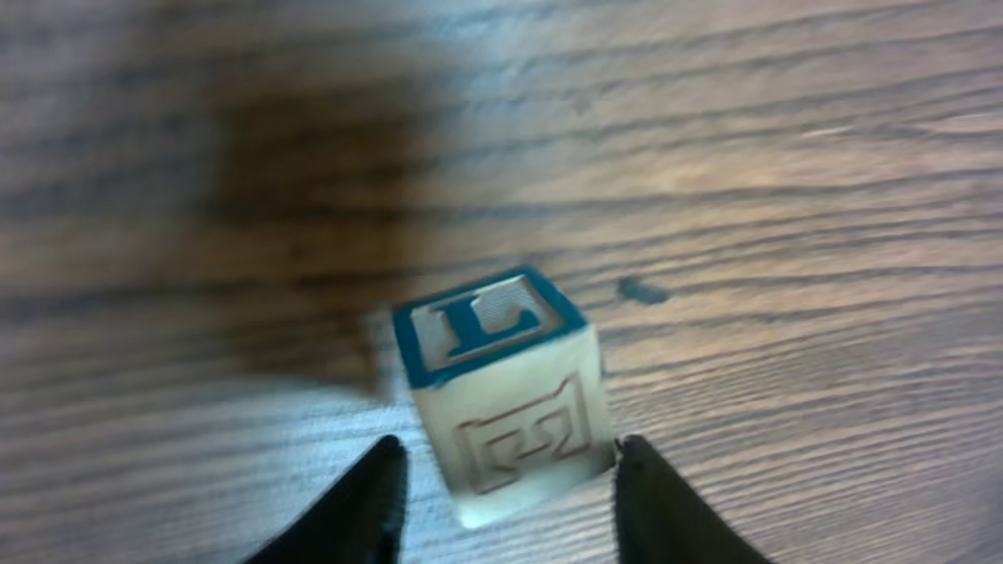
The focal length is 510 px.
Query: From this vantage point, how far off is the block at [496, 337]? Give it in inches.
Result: Somewhere near 3.2 inches.
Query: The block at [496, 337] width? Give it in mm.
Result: About 29 millimetres, judging by the image.
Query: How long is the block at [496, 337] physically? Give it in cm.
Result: 4.1 centimetres end to end.
